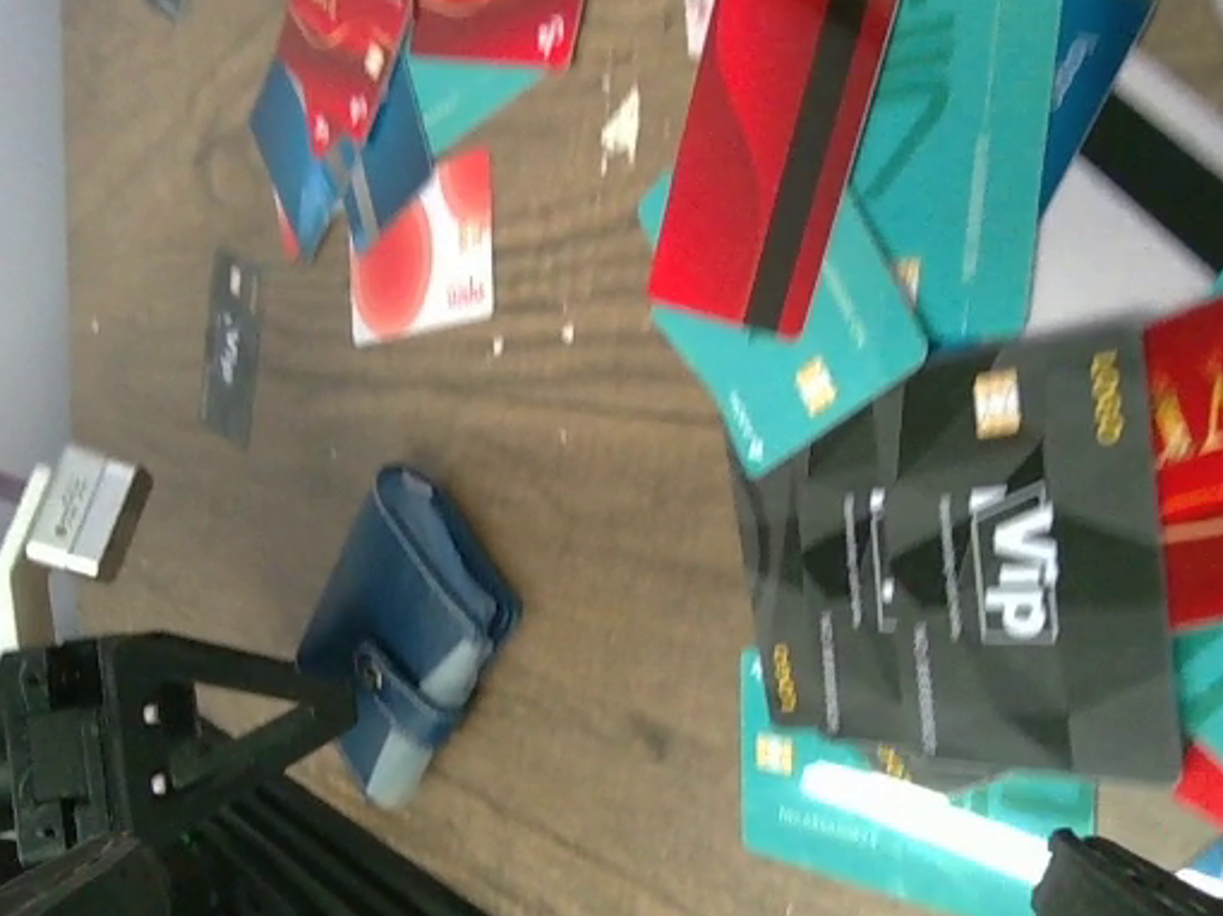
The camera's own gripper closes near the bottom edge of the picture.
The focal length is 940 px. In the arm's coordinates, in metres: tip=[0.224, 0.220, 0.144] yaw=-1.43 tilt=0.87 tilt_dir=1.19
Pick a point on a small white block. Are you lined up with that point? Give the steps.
Small white block: pixel (77, 511)
Going straight down, the gripper lands at: (1064, 707)
Offset right in the picture ≈ -0.279 m
Offset up in the picture ≈ 0.038 m
Picture right, in the arm's axes = (cos(yaw), sin(yaw)) = (cos(-1.43), sin(-1.43)) = (0.140, -0.990)
Picture up, in the arm's axes = (-sin(yaw), cos(yaw)) = (0.990, 0.140)
Move = offset right · picture right + offset up · picture up = -0.279 · (0.140, -0.990) + 0.038 · (0.990, 0.140) = (-0.001, 0.282) m
Target = tip + move = (0.224, 0.220) + (-0.001, 0.282) = (0.223, 0.502) m
Distance to move = √((-0.001)² + 0.282²) = 0.282 m
Lined up (within 0.02 m)? 0.282 ≥ 0.02, so no
